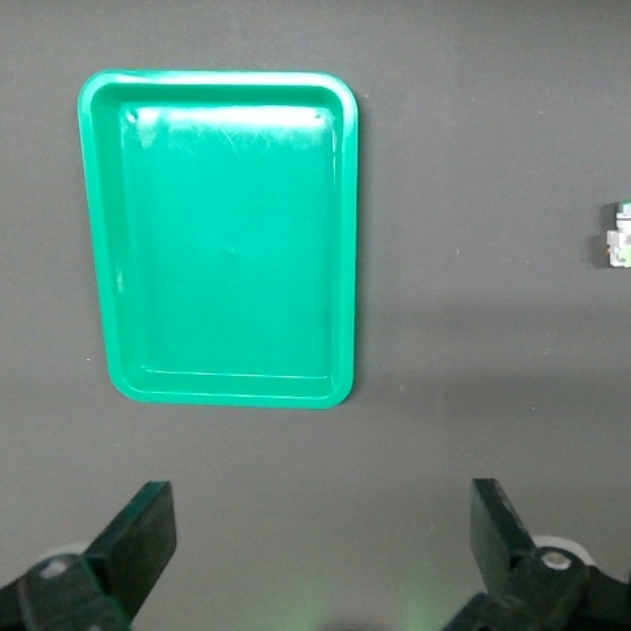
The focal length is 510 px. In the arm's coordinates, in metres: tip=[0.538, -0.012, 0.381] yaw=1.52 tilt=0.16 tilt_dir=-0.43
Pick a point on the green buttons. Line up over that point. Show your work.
Green buttons: pixel (629, 237)
Going straight down, the gripper lands at: (367, 294)
Error right in the image: about 0.251 m
Error up in the image: about 0.058 m
Image right, in the arm's axes = (cos(yaw), sin(yaw)) = (cos(1.52), sin(1.52)) = (0.051, 0.999)
Image up, in the arm's axes = (-sin(yaw), cos(yaw)) = (-0.999, 0.051)
Move = error right * image right + error up * image up = 0.251 * (0.051, 0.999) + 0.058 * (-0.999, 0.051) = (-0.045, 0.254) m
Target = tip + move = (0.538, -0.012) + (-0.045, 0.254) = (0.493, 0.242) m
Distance to move = sqrt((-0.045)^2 + 0.254^2) = 0.258 m
Lined up to begin with (within 0.02 m)? 0.258 >= 0.02, so no
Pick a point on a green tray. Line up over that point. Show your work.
Green tray: pixel (349, 237)
Going straight down, the gripper lands at: (367, 294)
Error right in the image: about -0.015 m
Error up in the image: about 0.062 m
Image right, in the arm's axes = (cos(yaw), sin(yaw)) = (cos(1.52), sin(1.52)) = (0.051, 0.999)
Image up, in the arm's axes = (-sin(yaw), cos(yaw)) = (-0.999, 0.051)
Move = error right * image right + error up * image up = -0.015 * (0.051, 0.999) + 0.062 * (-0.999, 0.051) = (-0.063, -0.012) m
Target = tip + move = (0.538, -0.012) + (-0.063, -0.012) = (0.475, -0.024) m
Distance to move = sqrt((-0.063)^2 + (-0.012)^2) = 0.064 m
Lined up to begin with (within 0.02 m)? 0.064 >= 0.02, so no
